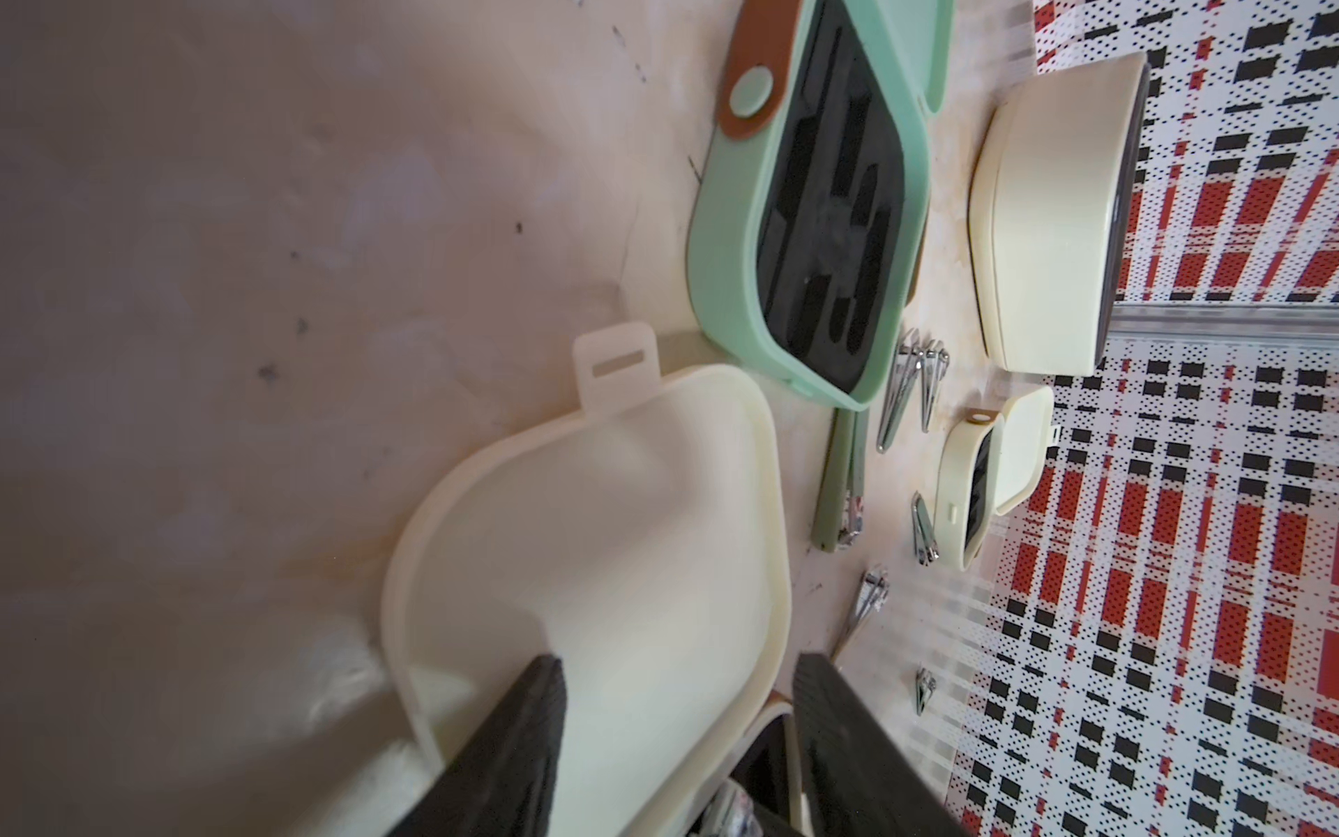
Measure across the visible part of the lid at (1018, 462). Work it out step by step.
Physical span ~ 11.0 cm
Edge pixels: (1013, 507), (1028, 391)
Span in the image = sqrt((1028 - 1013)**2 + (507 - 391)**2) = 117 px
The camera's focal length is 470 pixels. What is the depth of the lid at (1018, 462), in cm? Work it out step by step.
Distance = focal length * physical span / span in the image = 470 * 11.0 / 117 = 44.2 cm
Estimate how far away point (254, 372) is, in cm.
6.4
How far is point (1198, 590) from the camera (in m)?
0.59
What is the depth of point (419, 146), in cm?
7.5
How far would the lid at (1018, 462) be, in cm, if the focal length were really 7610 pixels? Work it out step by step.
Distance = focal length * physical span / span in the image = 7610 * 11.0 / 117 = 715.5 cm
